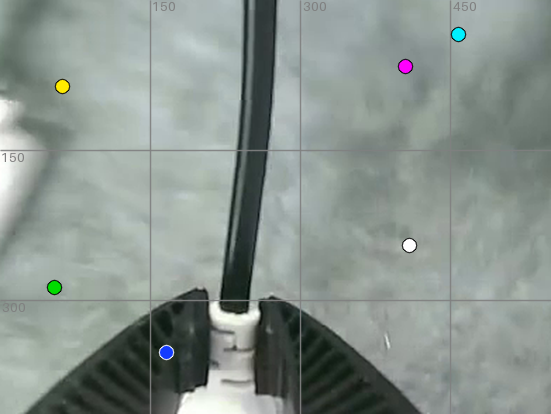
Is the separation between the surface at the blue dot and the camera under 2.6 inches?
no
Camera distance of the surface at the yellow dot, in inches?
I'd say 6.1 inches.
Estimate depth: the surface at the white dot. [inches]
6.7 inches from the camera.
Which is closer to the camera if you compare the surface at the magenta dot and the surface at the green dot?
The surface at the magenta dot is nearer.
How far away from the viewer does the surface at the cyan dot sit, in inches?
Depth: 5.9 inches.
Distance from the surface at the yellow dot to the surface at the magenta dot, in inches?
3.3 inches
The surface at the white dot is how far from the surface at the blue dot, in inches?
It comes to 3.2 inches.
